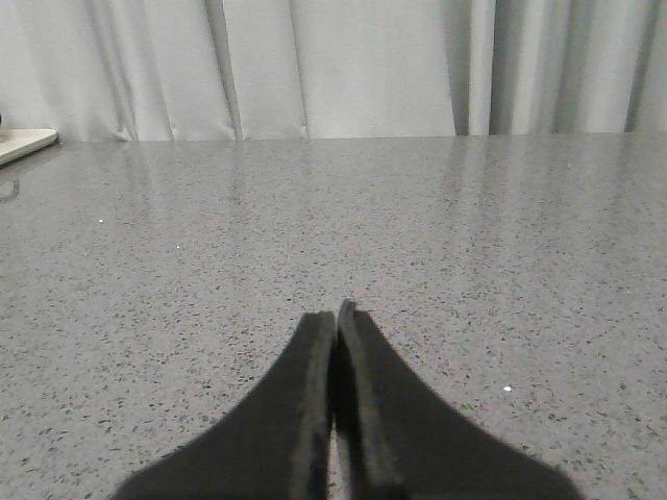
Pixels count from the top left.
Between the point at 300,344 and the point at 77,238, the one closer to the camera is the point at 300,344.
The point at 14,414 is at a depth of 22.4 centimetres.
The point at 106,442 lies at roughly 20.8 centimetres from the camera.
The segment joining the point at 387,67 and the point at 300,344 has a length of 59.1 centimetres.
